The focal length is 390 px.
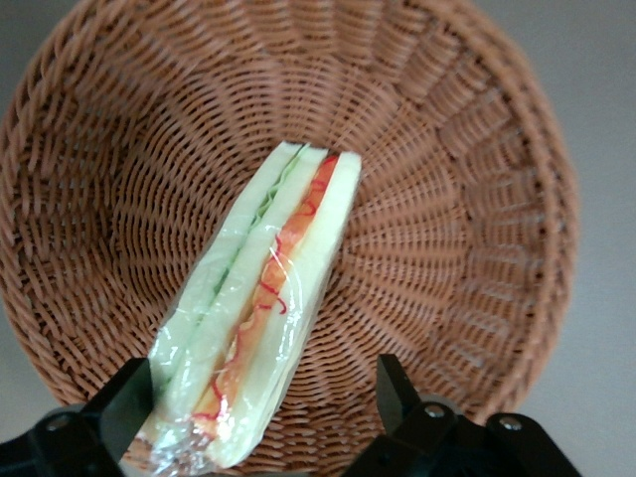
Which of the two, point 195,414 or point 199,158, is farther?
point 199,158

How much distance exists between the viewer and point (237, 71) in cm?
21.5

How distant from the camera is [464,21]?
0.546ft

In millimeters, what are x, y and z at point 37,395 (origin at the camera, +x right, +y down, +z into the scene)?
(-203, 108, 275)

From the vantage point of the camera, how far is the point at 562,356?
0.252m

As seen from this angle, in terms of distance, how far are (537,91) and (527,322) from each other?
110 millimetres

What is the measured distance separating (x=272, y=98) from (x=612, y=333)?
259 millimetres

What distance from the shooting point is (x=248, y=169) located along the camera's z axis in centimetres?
22.8

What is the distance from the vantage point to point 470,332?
0.727 feet

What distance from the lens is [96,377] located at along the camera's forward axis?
22.3cm

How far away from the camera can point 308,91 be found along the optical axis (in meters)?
0.215

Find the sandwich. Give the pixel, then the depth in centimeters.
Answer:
[267, 298], 15.8 centimeters

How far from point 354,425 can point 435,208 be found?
5.59 inches

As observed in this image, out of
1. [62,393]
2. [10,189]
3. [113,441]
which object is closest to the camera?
[113,441]

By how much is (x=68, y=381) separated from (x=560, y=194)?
0.899 feet

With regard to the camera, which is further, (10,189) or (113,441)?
(10,189)

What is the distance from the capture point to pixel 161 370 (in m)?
0.143

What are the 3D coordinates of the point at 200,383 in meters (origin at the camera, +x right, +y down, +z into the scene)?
(-0.044, 0.051, 0.140)
